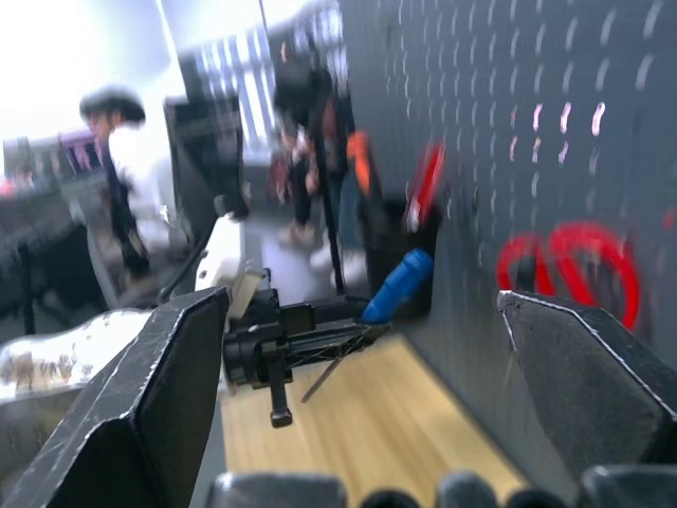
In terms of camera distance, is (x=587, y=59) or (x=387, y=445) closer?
(x=587, y=59)

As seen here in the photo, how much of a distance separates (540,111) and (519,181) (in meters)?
0.054

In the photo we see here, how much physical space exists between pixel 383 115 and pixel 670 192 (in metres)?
0.352

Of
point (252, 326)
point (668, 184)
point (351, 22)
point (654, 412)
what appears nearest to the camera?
point (654, 412)

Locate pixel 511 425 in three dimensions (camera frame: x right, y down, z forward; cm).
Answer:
(17.4, 16.8, 40.4)

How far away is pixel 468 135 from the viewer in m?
0.357

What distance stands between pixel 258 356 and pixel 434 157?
22.5 cm

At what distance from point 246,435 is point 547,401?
0.505m

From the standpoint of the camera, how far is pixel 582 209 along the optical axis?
265 millimetres

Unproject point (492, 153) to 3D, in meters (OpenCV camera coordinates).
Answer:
(0.127, -0.080, 0.332)

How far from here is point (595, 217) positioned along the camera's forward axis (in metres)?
0.258

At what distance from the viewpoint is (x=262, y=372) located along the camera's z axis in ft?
0.999

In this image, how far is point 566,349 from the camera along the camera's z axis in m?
0.080

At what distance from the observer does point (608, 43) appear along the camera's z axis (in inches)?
8.65

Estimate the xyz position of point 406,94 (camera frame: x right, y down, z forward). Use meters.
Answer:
(0.078, -0.170, 0.444)

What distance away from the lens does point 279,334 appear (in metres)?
0.306

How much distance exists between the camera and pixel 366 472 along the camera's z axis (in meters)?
0.451

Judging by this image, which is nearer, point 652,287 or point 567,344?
point 567,344

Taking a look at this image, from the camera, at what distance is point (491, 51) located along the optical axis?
0.304 meters

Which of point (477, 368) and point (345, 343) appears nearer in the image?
point (345, 343)

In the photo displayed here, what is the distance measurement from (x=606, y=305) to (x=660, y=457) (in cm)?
23.8

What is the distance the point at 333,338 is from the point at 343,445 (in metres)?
0.221

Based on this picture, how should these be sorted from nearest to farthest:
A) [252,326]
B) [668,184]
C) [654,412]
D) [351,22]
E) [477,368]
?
[654,412] → [668,184] → [252,326] → [477,368] → [351,22]
